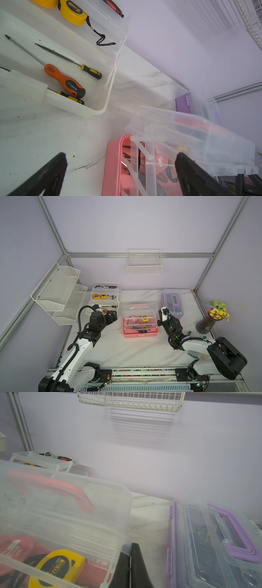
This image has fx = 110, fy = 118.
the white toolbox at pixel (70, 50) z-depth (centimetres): 30.4
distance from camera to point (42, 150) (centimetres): 19.7
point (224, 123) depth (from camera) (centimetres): 74.7
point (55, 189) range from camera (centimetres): 7.7
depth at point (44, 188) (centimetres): 6.6
